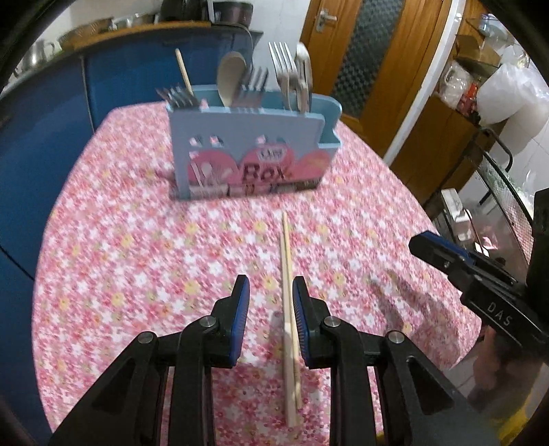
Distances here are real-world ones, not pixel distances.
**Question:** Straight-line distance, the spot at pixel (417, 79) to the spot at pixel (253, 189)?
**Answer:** 1536mm

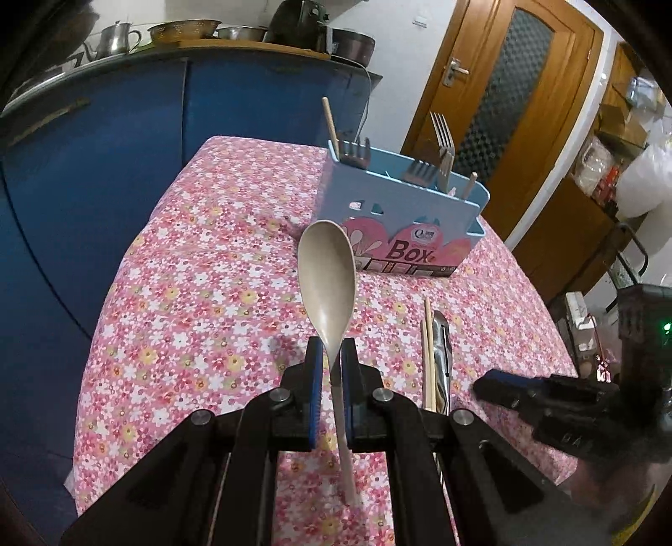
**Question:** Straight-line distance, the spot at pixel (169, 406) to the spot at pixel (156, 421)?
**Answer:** 15mm

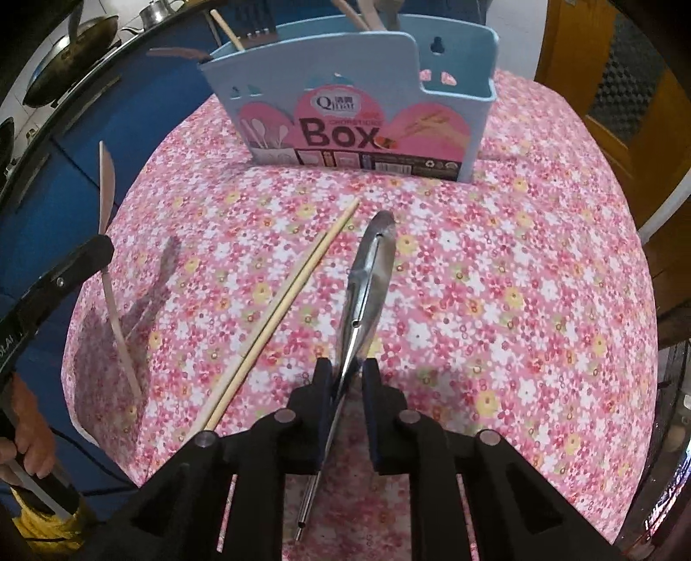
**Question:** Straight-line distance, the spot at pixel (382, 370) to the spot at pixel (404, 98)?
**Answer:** 148mm

